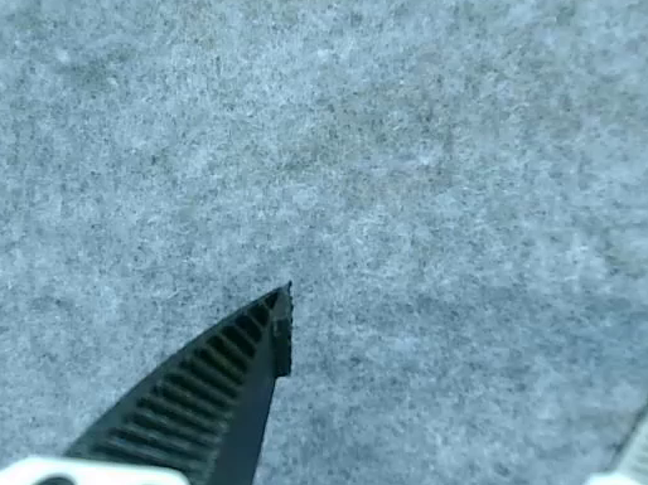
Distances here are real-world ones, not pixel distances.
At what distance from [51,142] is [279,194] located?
7.0 cm

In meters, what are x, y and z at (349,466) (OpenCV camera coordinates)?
(0.006, 0.052, 0.134)

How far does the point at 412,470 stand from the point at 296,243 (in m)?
0.059

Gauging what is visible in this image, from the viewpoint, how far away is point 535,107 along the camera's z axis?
5.10 inches

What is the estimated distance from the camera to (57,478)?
0.074 meters

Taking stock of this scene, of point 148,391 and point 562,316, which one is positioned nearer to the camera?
point 148,391

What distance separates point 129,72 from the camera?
0.513 ft

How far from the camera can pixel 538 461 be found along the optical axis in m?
0.123

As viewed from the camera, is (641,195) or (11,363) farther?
(11,363)

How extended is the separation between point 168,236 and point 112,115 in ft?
0.126

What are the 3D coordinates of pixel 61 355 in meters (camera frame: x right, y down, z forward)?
(-0.072, 0.031, 0.156)

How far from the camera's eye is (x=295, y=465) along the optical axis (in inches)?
5.42

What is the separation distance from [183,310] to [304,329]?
33 mm

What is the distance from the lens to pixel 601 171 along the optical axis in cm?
12.5

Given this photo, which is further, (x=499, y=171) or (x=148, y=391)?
(x=499, y=171)

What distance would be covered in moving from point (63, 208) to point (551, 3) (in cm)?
13.6

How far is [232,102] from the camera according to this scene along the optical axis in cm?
14.8

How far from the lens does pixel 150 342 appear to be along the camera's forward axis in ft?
0.492

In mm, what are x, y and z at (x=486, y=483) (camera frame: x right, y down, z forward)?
(35, 52, 126)

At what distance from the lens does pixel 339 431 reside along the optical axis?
0.136 m

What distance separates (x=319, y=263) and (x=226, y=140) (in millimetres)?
41
